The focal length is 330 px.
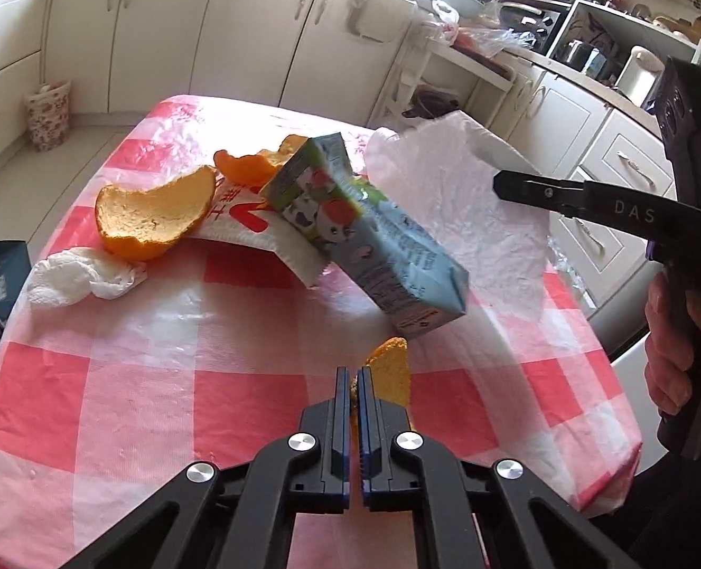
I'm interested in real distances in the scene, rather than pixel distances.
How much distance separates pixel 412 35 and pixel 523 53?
0.419 m

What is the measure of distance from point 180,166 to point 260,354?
18.9cm

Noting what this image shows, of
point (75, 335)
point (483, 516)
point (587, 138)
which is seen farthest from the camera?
point (587, 138)

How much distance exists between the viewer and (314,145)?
0.468ft

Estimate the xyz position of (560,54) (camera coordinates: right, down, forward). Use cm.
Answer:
(83.9, -93.1, 84.6)

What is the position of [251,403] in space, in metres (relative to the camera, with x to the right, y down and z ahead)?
(-0.045, 0.054, 0.136)

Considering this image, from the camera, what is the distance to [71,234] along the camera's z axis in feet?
0.493

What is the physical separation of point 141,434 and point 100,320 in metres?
0.064

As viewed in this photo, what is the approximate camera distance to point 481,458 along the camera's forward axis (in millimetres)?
152

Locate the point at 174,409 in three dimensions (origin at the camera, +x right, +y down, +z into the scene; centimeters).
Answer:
(-7.6, 5.4, 11.9)

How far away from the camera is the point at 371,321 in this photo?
197mm

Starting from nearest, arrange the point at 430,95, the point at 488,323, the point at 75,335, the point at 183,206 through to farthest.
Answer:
the point at 75,335 → the point at 183,206 → the point at 488,323 → the point at 430,95

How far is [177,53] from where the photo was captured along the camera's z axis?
0.847 metres

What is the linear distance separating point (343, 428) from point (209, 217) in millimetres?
150

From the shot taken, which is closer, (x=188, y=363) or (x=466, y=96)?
(x=188, y=363)

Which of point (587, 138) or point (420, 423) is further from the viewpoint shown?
point (587, 138)

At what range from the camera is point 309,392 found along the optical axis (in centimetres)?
15.1

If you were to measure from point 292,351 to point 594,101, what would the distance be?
1.023m

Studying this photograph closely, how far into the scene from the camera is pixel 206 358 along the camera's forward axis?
142 millimetres

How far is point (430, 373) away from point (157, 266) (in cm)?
17.3

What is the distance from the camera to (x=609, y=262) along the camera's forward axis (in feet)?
2.009

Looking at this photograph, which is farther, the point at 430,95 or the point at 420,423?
the point at 430,95

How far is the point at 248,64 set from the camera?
3.143 ft
